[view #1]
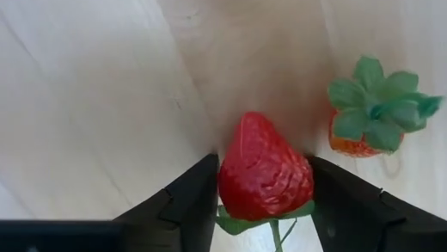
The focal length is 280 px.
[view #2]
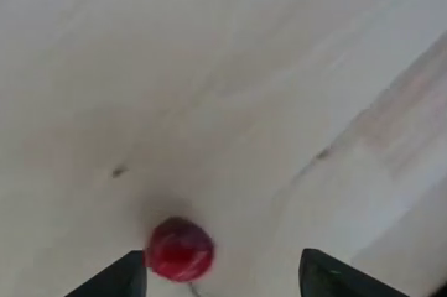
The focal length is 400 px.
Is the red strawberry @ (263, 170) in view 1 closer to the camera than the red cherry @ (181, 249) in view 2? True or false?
True.
